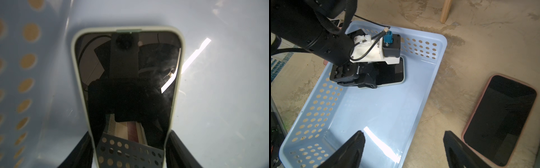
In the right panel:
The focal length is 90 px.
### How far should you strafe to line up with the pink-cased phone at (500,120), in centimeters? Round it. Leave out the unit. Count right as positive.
+19

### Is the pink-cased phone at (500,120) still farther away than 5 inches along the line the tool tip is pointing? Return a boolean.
false

